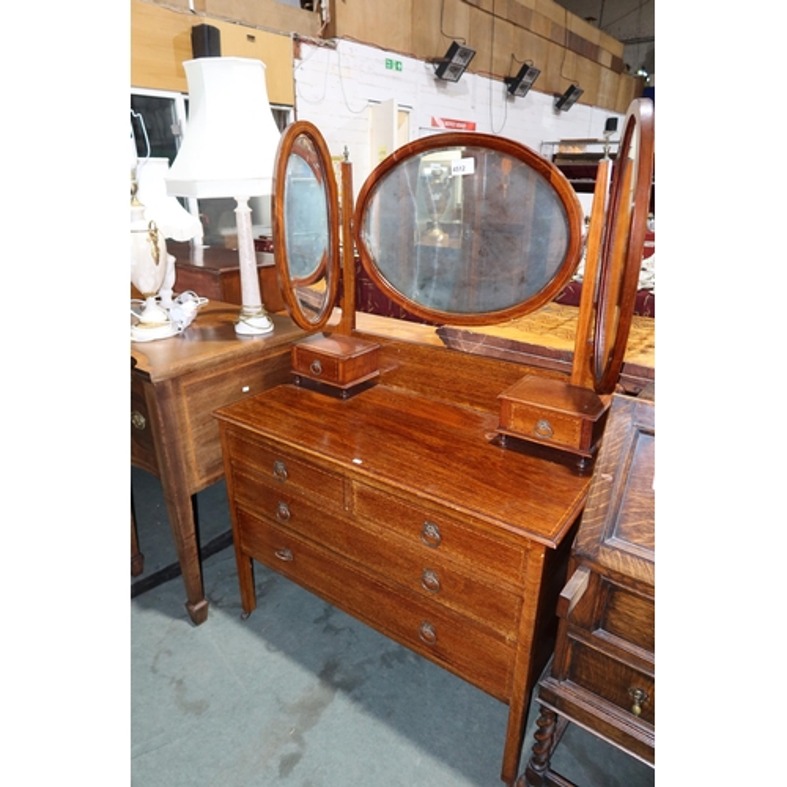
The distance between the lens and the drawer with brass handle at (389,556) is 1.61 m.
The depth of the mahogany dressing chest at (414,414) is 1.73 m.
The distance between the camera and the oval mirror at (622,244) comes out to 1.36 m.
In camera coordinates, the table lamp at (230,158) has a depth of 1.85 m.
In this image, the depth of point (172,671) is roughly 1.93 m.
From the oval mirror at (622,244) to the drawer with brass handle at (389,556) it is 0.83 m.
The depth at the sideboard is 1.85 m.
